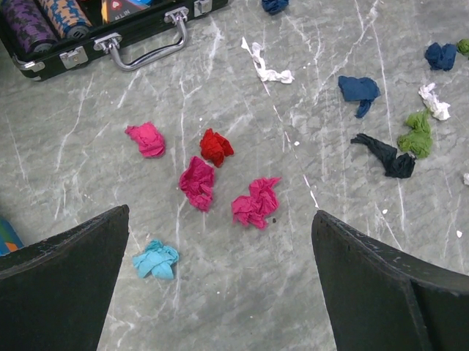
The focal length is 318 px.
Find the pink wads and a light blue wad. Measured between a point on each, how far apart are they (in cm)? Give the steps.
Pink wads: pixel (255, 204), depth ≈ 35.7 cm
Light blue wad: pixel (156, 260), depth ≈ 32.3 cm
Gap across the image ≈ 11.7 cm
Depth gap = 35.7 − 32.3 = 3.4 cm
Distance = √(gap across the image² + depth gap²) = √(11.7² + 3.4²) = 12.2 cm
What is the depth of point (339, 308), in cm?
10.9
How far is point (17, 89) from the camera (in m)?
0.38
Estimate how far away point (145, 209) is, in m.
0.36
